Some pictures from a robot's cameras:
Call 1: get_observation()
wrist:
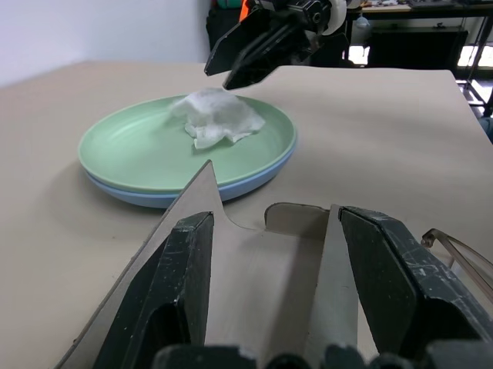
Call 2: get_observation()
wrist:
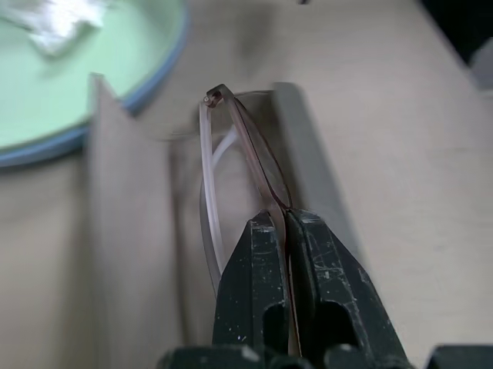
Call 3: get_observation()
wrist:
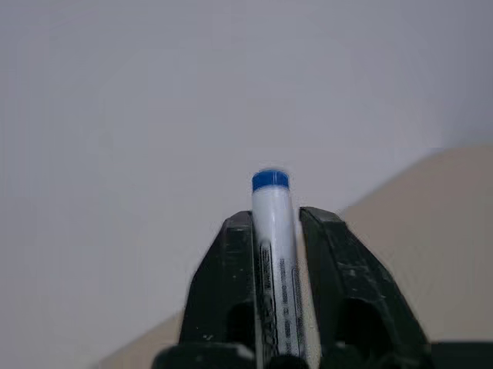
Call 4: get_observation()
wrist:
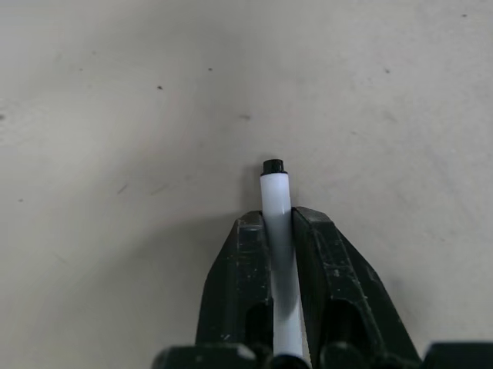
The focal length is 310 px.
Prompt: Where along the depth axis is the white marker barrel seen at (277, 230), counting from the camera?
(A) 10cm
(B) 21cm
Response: (A)

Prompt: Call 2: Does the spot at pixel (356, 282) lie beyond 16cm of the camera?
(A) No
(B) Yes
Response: (A)

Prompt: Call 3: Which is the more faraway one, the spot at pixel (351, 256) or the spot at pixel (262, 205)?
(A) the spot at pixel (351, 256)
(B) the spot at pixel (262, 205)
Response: (B)

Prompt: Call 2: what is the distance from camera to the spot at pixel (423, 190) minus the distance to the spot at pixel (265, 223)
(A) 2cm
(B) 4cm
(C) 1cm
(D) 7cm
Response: (D)

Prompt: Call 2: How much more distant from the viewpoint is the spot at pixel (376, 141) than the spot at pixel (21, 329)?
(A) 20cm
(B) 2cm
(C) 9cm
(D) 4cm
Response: (D)

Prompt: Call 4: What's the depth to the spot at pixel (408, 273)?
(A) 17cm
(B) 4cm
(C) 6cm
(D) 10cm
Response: (D)

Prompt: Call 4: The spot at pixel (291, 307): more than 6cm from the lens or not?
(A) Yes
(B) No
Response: (A)

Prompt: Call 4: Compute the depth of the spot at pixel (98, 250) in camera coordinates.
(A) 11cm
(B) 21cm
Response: (A)

